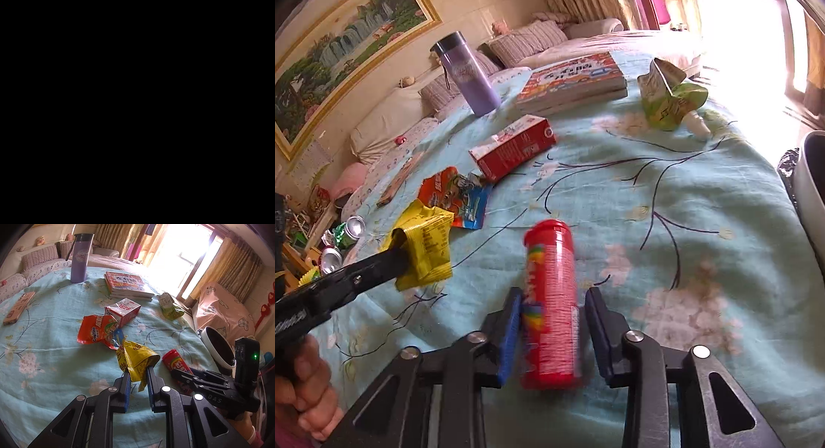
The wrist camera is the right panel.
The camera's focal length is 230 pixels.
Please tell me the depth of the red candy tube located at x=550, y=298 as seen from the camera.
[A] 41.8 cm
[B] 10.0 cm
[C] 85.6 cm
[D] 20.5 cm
B

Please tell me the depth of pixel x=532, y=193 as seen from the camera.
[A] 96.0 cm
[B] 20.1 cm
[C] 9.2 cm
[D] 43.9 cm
B

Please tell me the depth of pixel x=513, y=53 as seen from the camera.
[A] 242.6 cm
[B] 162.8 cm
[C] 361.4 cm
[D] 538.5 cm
B

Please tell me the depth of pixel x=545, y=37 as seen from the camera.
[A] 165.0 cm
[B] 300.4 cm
A

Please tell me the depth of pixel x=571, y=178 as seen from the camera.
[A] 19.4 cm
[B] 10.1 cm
A

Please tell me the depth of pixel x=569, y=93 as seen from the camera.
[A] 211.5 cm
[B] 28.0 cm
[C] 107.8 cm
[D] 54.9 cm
B

